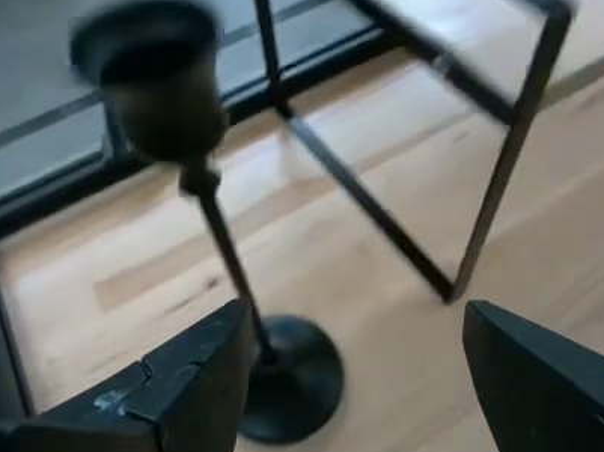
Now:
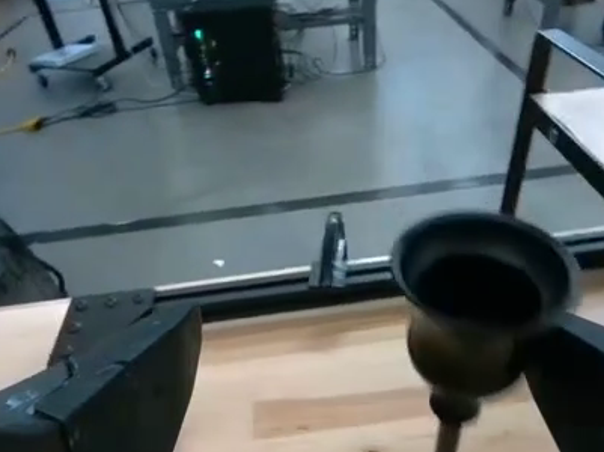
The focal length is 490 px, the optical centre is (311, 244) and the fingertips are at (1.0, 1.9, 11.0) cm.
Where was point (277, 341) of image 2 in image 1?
[97, 223]
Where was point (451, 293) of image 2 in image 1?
[137, 73]
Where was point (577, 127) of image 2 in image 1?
out of view
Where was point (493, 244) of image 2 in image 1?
[152, 24]
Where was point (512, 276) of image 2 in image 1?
[179, 46]
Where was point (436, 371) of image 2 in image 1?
[161, 144]
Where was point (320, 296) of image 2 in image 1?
[117, 166]
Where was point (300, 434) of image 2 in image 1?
[145, 293]
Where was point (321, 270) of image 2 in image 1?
[112, 140]
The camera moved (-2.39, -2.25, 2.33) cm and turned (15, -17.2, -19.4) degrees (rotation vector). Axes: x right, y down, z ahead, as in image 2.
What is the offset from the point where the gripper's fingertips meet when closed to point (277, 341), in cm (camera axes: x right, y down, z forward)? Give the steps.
Match in image 1: (97, 223)
Lens distortion: small
Without the rotation = (97, 223) rotated by (-15, 17.2, 19.4) degrees = (250, 306)
Disparity in y = 306 − 341 = -35 px
Pixels from centre = 306 − 244 = 62 px
Depth = (focal length × move down − pixels from centre × move ahead) / disparity = (490 × (-2.25) − 62 × 2.33) / (-35) = (-1102.5 − 144.46) / (-35) = -1246.96 / (-35) = 35.6 cm
Right of the camera = (x − centre x) × depth / focal length = (277 − 311) × 35.6 / 490 = -2.5 cm
Down from the camera = (y − centre y) × depth / focal length = (341 − 244) × 35.6 / 490 = 7.0 cm
From the fingertips = (right, down, depth) − fingertips = (-2.5, 7.0, 35.6) − (1.0, 1.9, 11.0) = (-3.5, 5.1, 24.6) cm
Between the fingers? no
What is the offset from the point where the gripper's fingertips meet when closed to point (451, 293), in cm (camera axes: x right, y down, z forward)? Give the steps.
Match in image 1: (137, 73)
Lens distortion: small
Without the rotation = (137, 73) rotated by (-15, 17.2, 19.4) degrees = (333, 191)
Disparity in x = 333 − 451 = -118 px
Pixels from centre = 333 − 311 = 22 px
Depth = (focal length × move right − pixels from centre × move ahead) / disparity = (490 × (-2.39) − 22 × 2.33) / (-118) = (-1171.1 − 51.26) / (-118) = -1222.36 / (-118) = 10.4 cm
Right of the camera = (x − centre x) × depth / focal length = (451 − 311) × 10.4 / 490 = 3.0 cm
Down from the camera = (y − centre y) × depth / focal length = (293 − 244) × 10.4 / 490 = 1.0 cm
From the fingertips = (right, down, depth) − fingertips = (3.0, 1.0, 10.4) − (1.0, 1.9, 11.0) = (2.0, -0.9, -0.6) cm
Between the fingers? maybe
